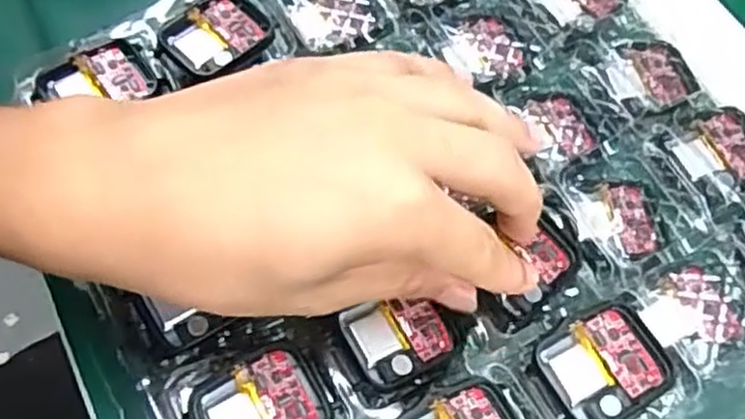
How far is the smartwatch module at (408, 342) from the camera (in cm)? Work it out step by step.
Edges: (341, 337), (462, 337)
True size ≈ 4.3 cm
Size in the image = 462 - 341 = 121 px
Focal length ≈ 740 px
Depth = focal length * true size / size in the image = 740 * 4.3 / 121 = 26.3 cm
